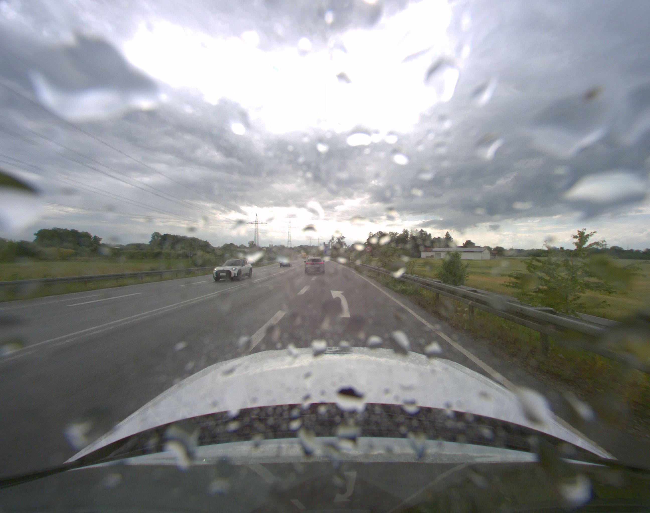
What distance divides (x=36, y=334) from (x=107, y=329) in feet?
4.16

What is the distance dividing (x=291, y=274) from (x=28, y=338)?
707 inches

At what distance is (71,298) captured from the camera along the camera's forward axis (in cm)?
994

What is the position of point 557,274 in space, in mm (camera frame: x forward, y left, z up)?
(12991, -12182, -1007)

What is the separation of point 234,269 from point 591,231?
20113 millimetres

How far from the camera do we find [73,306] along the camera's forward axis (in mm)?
8267

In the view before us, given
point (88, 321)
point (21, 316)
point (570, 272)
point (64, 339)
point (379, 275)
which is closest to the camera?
point (64, 339)

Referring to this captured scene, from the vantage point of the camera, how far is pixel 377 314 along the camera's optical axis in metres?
6.16

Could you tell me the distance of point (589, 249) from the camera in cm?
1178

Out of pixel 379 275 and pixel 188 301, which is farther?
pixel 379 275

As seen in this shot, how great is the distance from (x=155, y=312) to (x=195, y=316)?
1571 mm

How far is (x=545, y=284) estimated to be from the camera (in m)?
12.4

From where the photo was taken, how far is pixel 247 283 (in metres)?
14.9

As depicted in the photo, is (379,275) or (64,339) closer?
(64,339)

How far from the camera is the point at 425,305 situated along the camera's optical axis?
23.8 ft

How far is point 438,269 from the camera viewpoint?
2272cm

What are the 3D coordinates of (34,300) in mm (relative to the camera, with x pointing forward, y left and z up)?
(9357, 11343, -1720)

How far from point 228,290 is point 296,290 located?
350 centimetres

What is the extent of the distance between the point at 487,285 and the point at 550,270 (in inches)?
1008

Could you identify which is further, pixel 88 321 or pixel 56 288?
pixel 56 288

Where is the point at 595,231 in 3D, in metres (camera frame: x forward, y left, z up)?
(10.86, -11.87, 1.05)

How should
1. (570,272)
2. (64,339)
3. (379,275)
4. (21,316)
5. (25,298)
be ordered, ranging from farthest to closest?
(379,275), (570,272), (25,298), (21,316), (64,339)

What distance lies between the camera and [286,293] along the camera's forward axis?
10124mm
